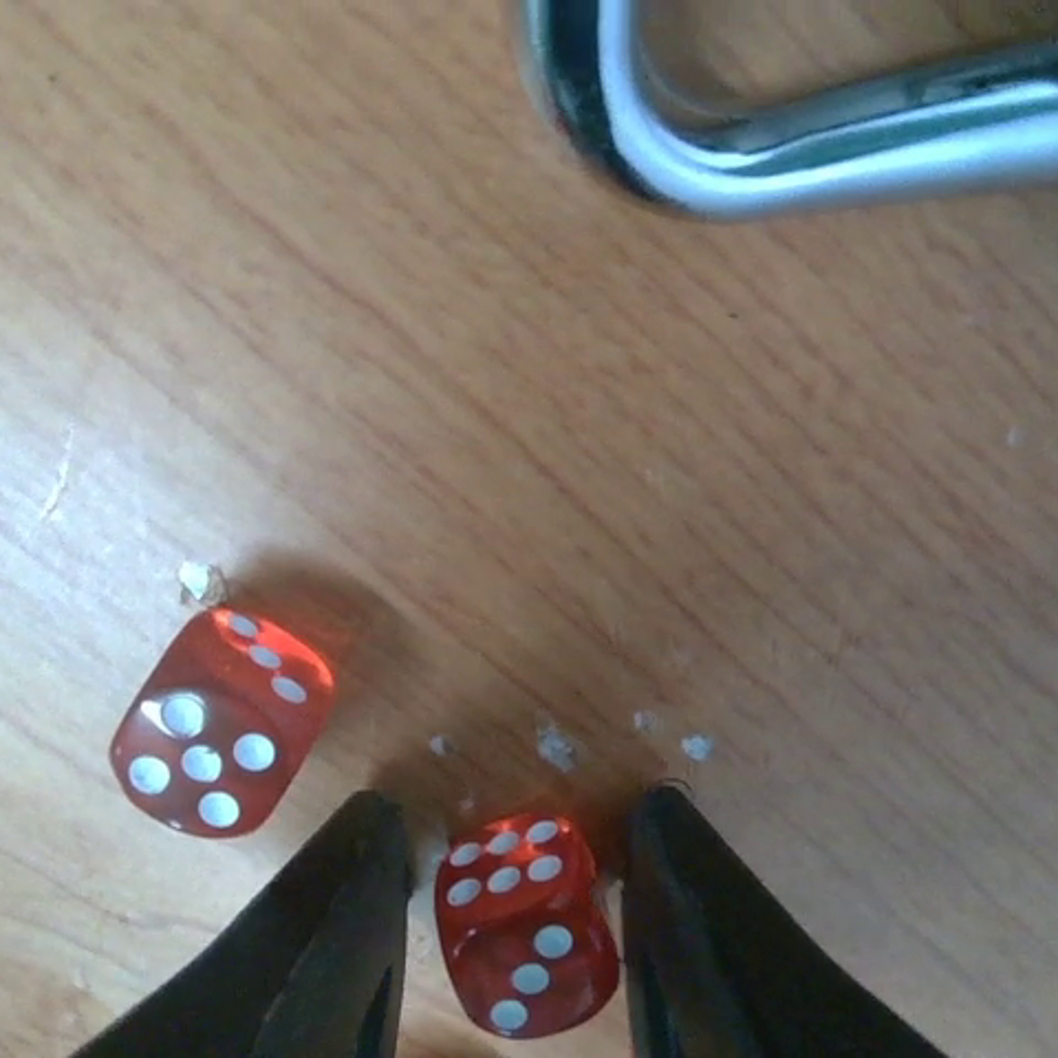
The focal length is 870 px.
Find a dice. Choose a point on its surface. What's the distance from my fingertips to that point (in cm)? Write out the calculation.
Where the fingertips would meet: at (513, 833), depth ≈ 9.5 cm
Dice: at (210, 743), depth ≈ 7.5 cm
Forward = object depth - fingertip depth = 7.5 - 9.5 = -2.0 cm
Right of the fingertips ≈ -2.7 cm
Down from the fingertips ≈ -1.5 cm
Distance = √(forward² + right² + down²) = √((-2.0)² + (-2.7)² + (-1.5)²) = 3.7 cm
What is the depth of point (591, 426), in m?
0.08
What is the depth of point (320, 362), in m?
0.08
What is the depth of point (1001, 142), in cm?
6.7
